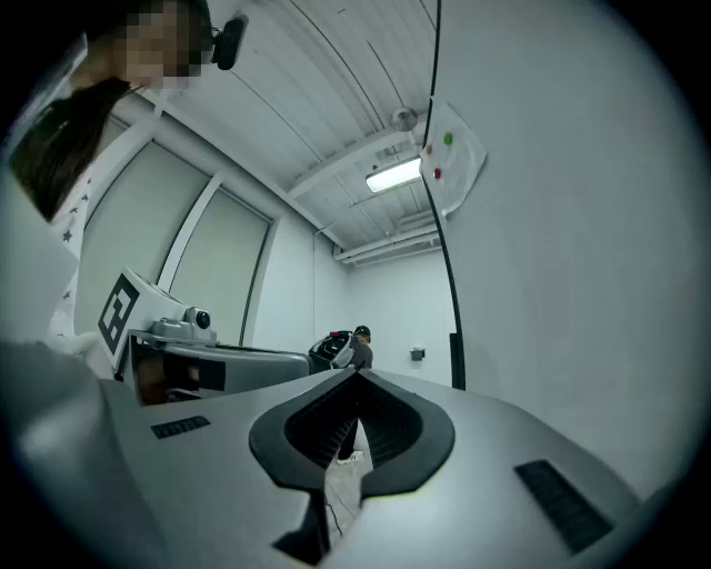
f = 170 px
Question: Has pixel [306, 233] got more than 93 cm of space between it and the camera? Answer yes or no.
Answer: Yes.

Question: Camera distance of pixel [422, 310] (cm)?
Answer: Roughly 223.2 cm.

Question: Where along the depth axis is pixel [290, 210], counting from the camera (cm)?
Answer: Maybe 204.7 cm.

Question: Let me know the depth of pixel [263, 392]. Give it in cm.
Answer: Roughly 6.5 cm from the viewpoint.

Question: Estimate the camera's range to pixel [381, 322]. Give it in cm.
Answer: Around 246.9 cm.

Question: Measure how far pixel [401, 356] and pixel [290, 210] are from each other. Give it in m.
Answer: That's roughly 2.478 m.

